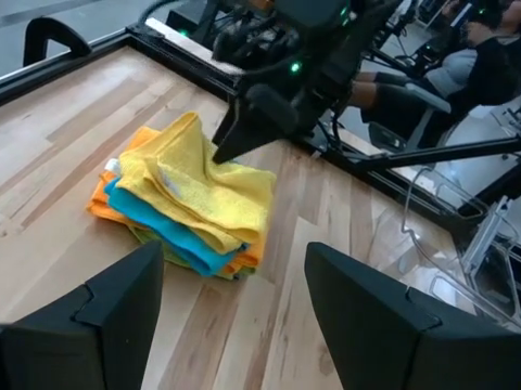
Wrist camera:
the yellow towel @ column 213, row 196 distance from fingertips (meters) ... 0.26
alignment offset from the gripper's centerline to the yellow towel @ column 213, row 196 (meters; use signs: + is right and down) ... -0.01, 0.07
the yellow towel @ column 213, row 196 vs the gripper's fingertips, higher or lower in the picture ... higher
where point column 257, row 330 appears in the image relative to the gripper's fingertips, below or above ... below
